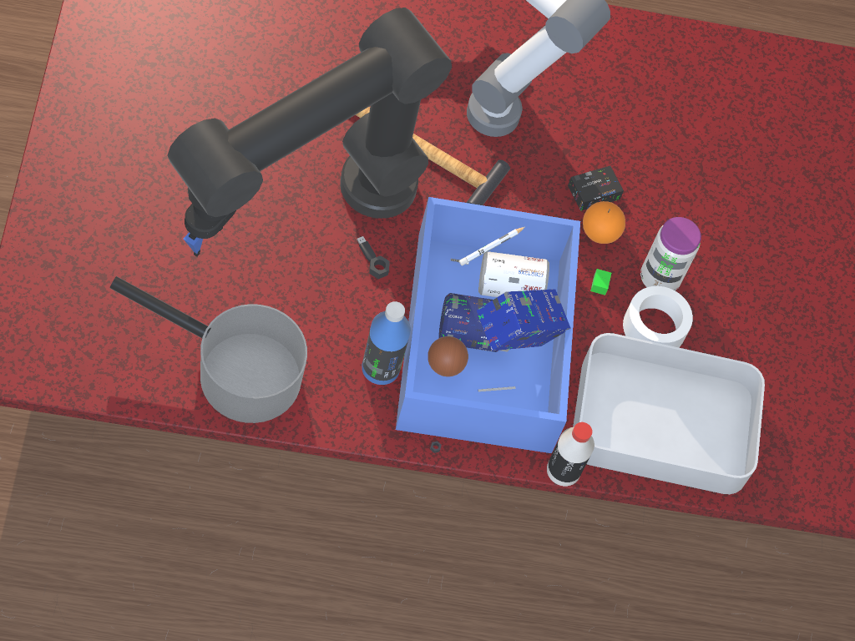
**Question:** Let me know whether the box at (595, 187) is farther from the camera than 2 metres. True or false?
**Answer:** true

**Question:** From the camera, how far is the bottle at (571, 455)?
**Answer:** about 3.00 metres

**Question:** Determine the distance from the box at (595, 187) to the plug at (366, 249).
**Answer:** about 0.43 metres

**Question:** Point (676, 477) or point (639, 629): which one is nearer the camera?
**Answer:** point (676, 477)

**Question:** I need to know if the plug at (366, 249) is closer than 2 metres to the camera. True or false?
**Answer:** false

**Question:** Between the jar at (671, 254) and point (375, 379), how far is it?
**Answer:** about 0.54 metres

